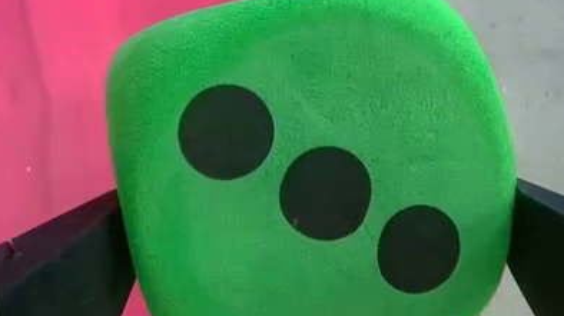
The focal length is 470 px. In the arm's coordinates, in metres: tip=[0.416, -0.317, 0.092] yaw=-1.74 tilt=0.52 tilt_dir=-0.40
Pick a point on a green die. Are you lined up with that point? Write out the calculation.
Green die: pixel (312, 147)
Where the gripper would land: (333, 206)
Error right in the picture ≈ -0.009 m
Error up in the picture ≈ 0.012 m
Picture right, in the arm's axes = (cos(yaw), sin(yaw)) = (cos(-1.74), sin(-1.74)) = (-0.168, -0.986)
Picture up, in the arm's axes = (-sin(yaw), cos(yaw)) = (0.986, -0.168)
Move = error right × picture right + error up × picture up = -0.009 × (-0.168, -0.986) + 0.012 × (0.986, -0.168) = (0.013, 0.007) m
New position = tip + move = (0.416, -0.317) + (0.013, 0.007) = (0.429, -0.310) m
Length of the move = √(0.013² + 0.007²) = 0.015 m
Lined up (within 0.02 m)? 0.015 < 0.02, so yes
